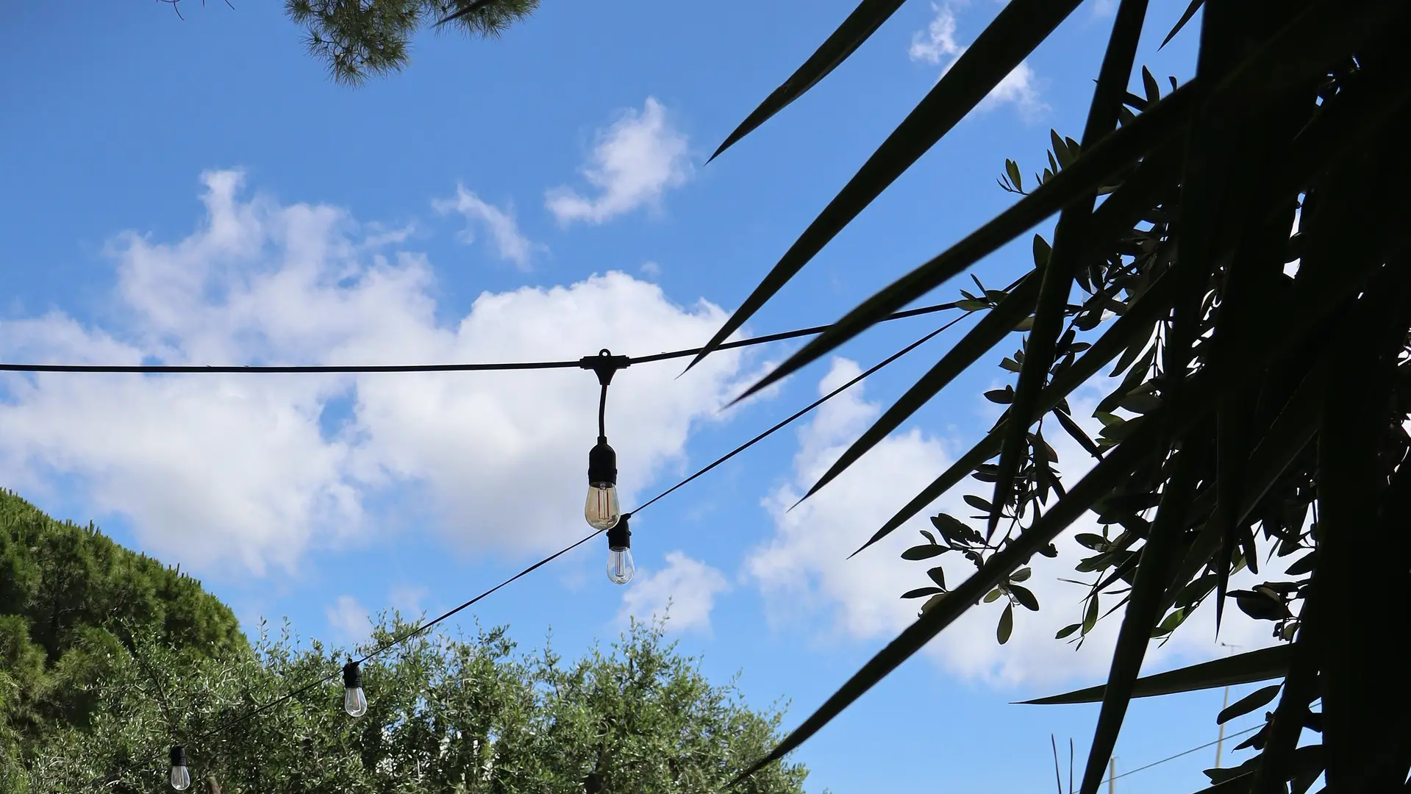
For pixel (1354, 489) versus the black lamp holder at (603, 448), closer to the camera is pixel (1354, 489).
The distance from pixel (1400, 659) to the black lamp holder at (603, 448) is 47 inches.
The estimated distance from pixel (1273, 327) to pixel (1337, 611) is 7 inches.
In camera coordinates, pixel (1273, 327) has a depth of 29 inches.
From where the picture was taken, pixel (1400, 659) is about 30 inches away.
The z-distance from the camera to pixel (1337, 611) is 30 inches.
